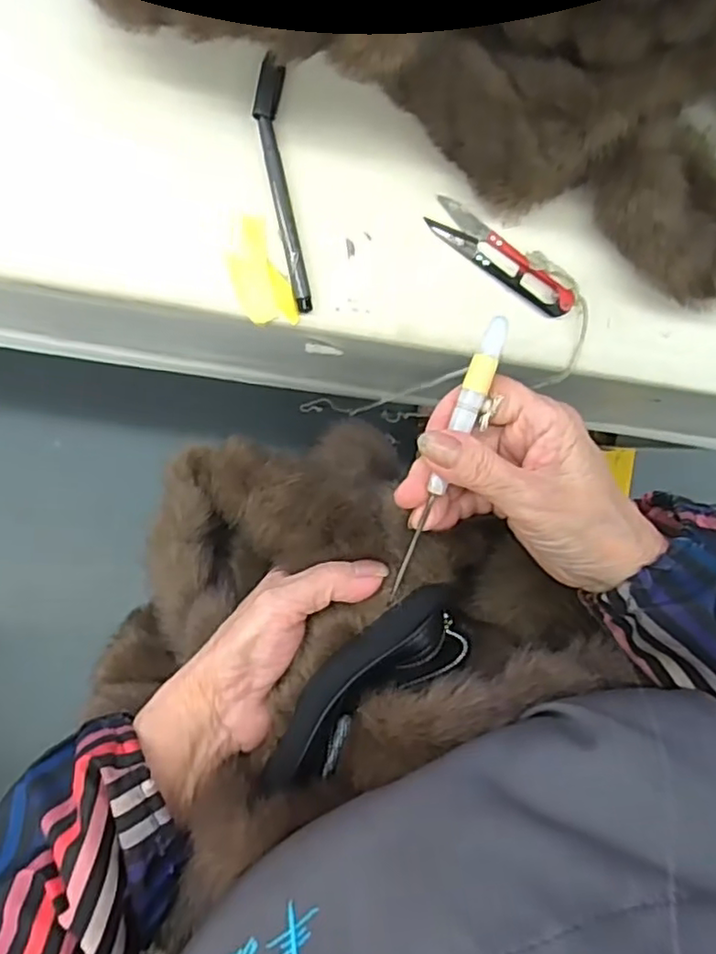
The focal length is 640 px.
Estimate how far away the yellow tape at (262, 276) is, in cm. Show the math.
Opposite edges: (244, 214), (290, 324)
Actual size ≈ 7.3 cm
Size in pixels = √((290 - 244)² + (324 - 214)²) = 119 px
Distance from the camera = focal length × actual size / size in pixels = 640 × 7.3 / 119 = 39.3 cm
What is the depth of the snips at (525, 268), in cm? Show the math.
Opposite edges: (436, 198), (574, 304)
Actual size ≈ 10.9 cm
Size in pixels = √((574 - 436)² + (304 - 198)²) = 174 px
Distance from the camera = focal length × actual size / size in pixels = 640 × 10.9 / 174 = 40.1 cm
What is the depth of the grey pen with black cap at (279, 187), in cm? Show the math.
Opposite edges: (269, 53), (299, 313)
Actual size ≈ 15.8 cm
Size in pixels = √((299 - 269)² + (313 - 53)²) = 262 px
Distance from the camera = focal length × actual size / size in pixels = 640 × 15.8 / 262 = 38.6 cm
